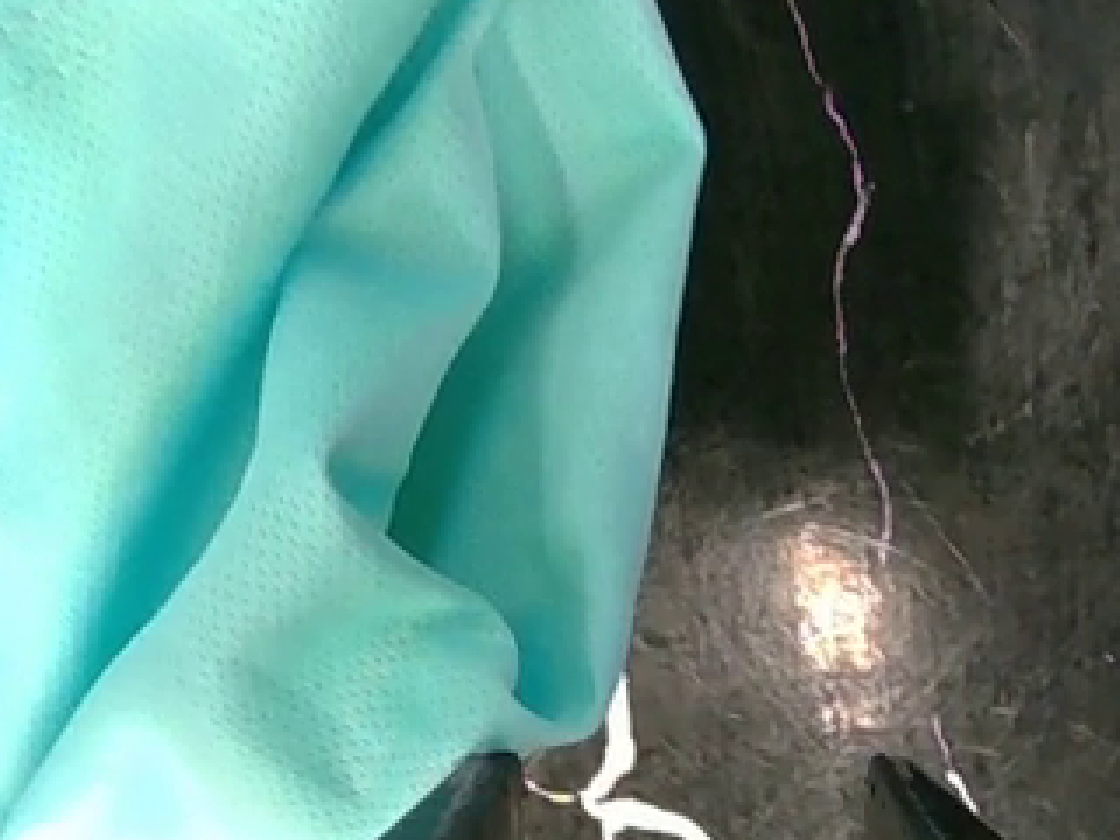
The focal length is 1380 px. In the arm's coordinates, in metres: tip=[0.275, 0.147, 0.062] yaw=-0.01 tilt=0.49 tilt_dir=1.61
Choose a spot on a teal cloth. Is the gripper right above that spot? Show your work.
Teal cloth: pixel (134, 180)
Going straight down, the gripper lands at: (700, 605)
Error right in the image ≈ -0.058 m
Error up in the image ≈ 0.063 m
Image right, in the arm's axes = (cos(yaw), sin(yaw)) = (cos(-0.01), sin(-0.01)) = (1.000, -0.010)
Image up, in the arm's axes = (-sin(yaw), cos(yaw)) = (0.010, 1.000)
Move = error right · image right + error up · image up = -0.058 · (1.000, -0.010) + 0.063 · (0.010, 1.000) = (-0.057, 0.064) m
Goal = tip + move = (0.275, 0.147) + (-0.057, 0.064) = (0.218, 0.211) m
Length of the move = √((-0.057)² + 0.064²) = 0.086 m
Lined up (within 0.02 m)? 0.086 ≥ 0.02, so no
